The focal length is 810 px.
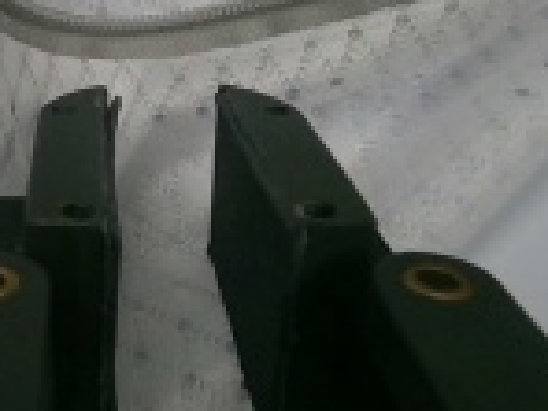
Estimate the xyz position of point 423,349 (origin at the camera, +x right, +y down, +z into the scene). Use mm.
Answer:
(11, 11, 66)

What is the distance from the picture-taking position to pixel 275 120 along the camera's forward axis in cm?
9.5

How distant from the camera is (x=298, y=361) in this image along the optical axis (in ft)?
0.262

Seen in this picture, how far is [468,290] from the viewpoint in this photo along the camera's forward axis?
7.4cm

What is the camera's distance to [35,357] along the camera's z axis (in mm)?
61

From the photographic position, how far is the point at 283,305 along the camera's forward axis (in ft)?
0.257

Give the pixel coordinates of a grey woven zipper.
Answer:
(327, 1)

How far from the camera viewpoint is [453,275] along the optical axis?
2.95 inches

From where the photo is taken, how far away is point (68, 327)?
7.7 centimetres

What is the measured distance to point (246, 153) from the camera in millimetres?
87

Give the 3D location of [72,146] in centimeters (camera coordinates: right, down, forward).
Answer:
(-2.2, -0.6, 8.6)
